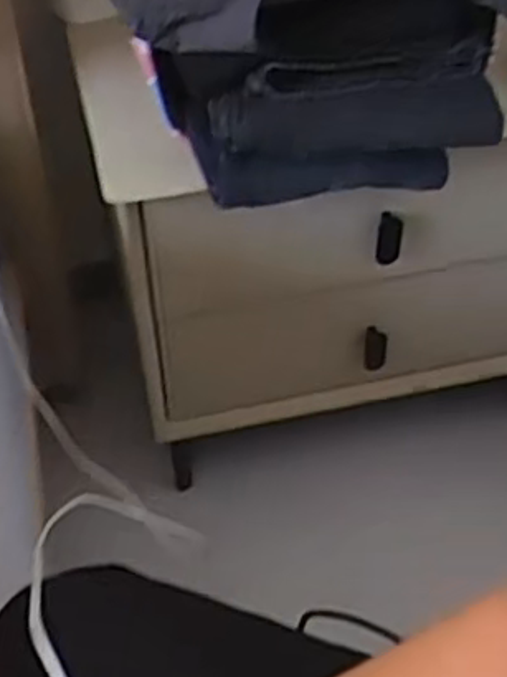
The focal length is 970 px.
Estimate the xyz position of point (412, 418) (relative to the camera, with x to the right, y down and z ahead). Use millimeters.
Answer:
(193, 99, 1196)

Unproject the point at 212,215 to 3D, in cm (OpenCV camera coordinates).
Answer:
(-3.6, -10.5, 83.0)

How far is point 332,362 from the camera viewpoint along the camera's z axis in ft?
3.360

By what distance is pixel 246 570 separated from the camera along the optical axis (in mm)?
1174

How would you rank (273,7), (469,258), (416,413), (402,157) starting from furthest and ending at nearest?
(416,413), (469,258), (402,157), (273,7)

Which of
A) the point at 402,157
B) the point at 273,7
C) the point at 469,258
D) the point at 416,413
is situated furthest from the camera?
the point at 416,413

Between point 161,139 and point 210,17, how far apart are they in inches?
6.03

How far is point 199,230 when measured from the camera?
843 mm

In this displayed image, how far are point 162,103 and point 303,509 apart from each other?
58.1cm

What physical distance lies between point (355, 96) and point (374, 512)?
0.626m

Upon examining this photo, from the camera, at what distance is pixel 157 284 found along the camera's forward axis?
2.917 ft

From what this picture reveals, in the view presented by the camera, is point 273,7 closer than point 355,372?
Yes

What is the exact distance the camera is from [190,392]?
100.3cm

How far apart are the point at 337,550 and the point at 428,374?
0.279 m

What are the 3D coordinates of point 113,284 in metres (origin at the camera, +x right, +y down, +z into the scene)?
(-0.193, -0.073, 1.323)

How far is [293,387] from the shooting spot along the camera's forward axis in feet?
3.399

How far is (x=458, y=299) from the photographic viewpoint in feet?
3.263

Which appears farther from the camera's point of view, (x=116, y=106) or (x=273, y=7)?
(x=116, y=106)

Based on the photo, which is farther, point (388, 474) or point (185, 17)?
point (388, 474)

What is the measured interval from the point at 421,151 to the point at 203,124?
0.170 m

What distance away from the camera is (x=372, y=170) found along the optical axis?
2.495ft

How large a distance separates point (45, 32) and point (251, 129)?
0.394m

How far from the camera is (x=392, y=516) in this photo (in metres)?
1.216
